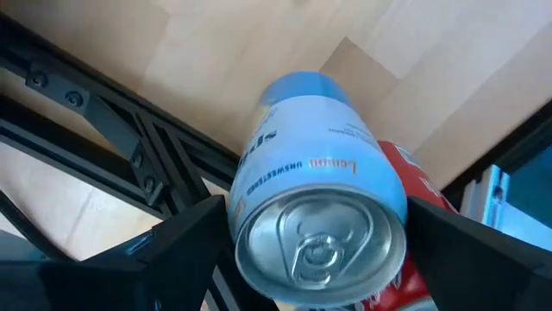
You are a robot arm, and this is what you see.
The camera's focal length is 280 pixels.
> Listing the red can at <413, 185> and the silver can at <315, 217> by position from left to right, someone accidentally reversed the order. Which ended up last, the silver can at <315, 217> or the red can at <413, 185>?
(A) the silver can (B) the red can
A
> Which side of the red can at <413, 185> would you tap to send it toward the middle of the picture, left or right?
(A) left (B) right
B
